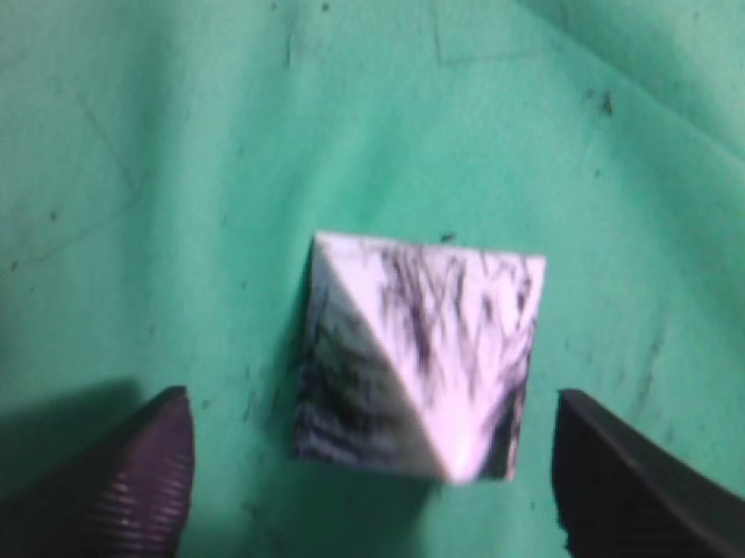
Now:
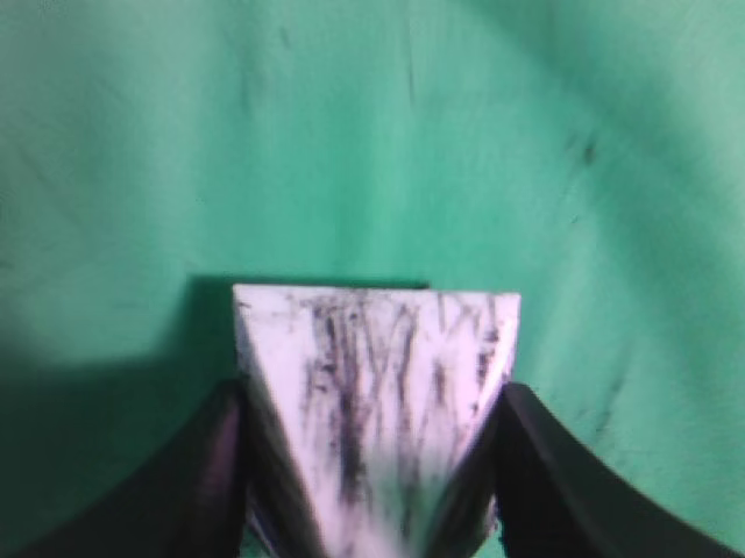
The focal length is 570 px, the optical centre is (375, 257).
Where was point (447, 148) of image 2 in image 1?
[471, 104]
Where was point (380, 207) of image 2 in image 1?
[409, 159]
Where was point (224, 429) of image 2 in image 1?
on the gripper
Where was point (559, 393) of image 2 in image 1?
[596, 354]
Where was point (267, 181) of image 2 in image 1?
[304, 134]
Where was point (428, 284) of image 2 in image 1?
[458, 234]
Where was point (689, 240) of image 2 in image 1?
[712, 191]
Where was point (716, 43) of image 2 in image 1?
out of view
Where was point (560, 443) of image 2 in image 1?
on the gripper
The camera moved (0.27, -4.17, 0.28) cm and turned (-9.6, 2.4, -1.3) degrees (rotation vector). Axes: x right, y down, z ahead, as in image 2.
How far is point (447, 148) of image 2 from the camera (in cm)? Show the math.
Same point in image 1: (471, 104)
Lens distortion: small
With the camera's turn undone = (471, 104) rotated by (9.6, -2.4, 1.3) degrees = (456, -1)
Parallax in y = -1 - 148 = -149 px
Pixels from centre = -1 - 257 = -258 px
Depth = (focal length * move down - pixels from centre * move ahead) / parallax = (570 * (-4.17) - (-258) * 0.28) / (-149) = (-2376.9 - (-72.24)) / (-149) = -2304.66 / (-149) = 15.5 cm
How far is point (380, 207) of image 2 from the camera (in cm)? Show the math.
Same point in image 1: (409, 159)
Lens distortion: small
With the camera's turn undone = (409, 159) rotated by (9.6, -2.4, 1.3) degrees = (389, 58)
Parallax in y = 58 - 207 = -149 px
Pixels from centre = 58 - 257 = -199 px
Depth = (focal length * move down - pixels from centre * move ahead) / parallax = (570 * (-4.17) - (-199) * 0.28) / (-149) = (-2376.9 - (-55.72)) / (-149) = -2321.18 / (-149) = 15.6 cm
